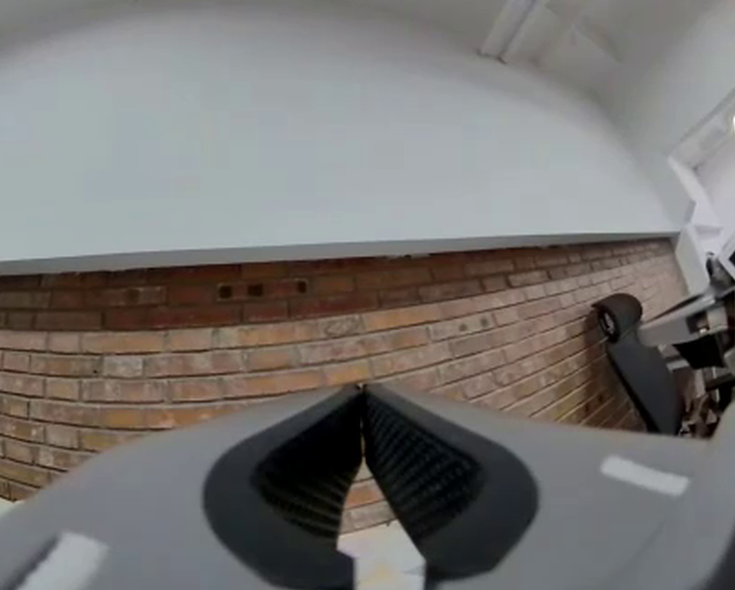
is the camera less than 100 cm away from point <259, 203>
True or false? true
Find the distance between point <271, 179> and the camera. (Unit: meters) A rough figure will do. roughly 0.61 m
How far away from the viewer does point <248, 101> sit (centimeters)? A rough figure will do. roughly 65 cm
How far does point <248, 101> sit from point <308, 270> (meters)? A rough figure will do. roughly 0.56 m
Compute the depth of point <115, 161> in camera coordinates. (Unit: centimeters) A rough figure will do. roughly 49 cm
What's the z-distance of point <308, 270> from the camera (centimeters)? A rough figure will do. roughly 72 cm
